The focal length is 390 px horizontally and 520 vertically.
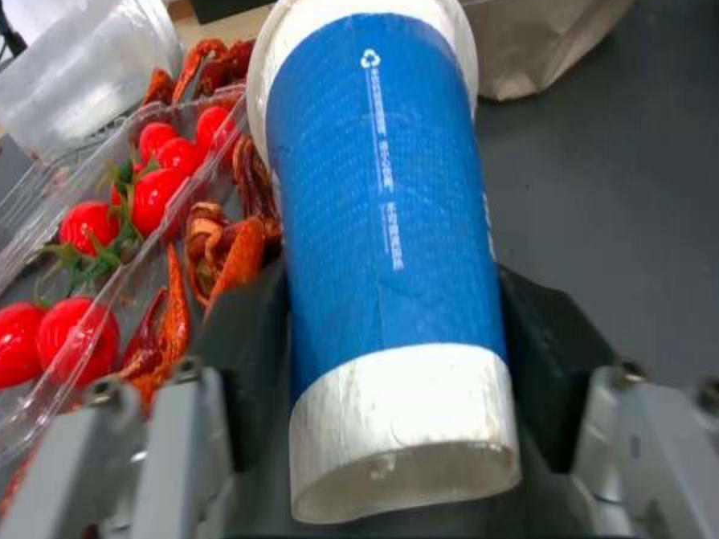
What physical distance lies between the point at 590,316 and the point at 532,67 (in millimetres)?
124

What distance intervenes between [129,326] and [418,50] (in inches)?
5.81

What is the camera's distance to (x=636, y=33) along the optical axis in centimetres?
24.6

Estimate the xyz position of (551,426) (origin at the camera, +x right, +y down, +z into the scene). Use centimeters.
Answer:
(4.4, 2.7, 8.9)

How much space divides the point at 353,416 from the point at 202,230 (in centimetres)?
11.5

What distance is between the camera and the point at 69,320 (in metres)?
0.161

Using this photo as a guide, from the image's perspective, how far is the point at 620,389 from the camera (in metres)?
0.078

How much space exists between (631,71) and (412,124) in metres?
0.194

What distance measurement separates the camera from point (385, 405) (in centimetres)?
8.3

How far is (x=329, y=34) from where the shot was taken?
115mm

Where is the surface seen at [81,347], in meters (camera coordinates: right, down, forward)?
(-0.113, 0.024, 0.155)

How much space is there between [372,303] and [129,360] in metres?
0.118

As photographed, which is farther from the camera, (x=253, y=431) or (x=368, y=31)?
(x=368, y=31)

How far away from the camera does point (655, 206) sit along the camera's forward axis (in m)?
0.162

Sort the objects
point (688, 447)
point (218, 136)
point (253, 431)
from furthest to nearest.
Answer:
point (218, 136) → point (253, 431) → point (688, 447)

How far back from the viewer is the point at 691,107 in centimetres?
19.3

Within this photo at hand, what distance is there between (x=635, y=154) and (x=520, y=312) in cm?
13.1

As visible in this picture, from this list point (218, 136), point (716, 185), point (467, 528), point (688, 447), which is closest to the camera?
point (688, 447)

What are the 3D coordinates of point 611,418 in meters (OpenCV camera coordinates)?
(0.050, 0.022, 0.078)

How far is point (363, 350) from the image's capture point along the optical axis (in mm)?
88

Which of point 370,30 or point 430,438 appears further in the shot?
point 370,30

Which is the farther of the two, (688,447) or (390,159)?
(390,159)

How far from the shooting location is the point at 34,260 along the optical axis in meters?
0.247
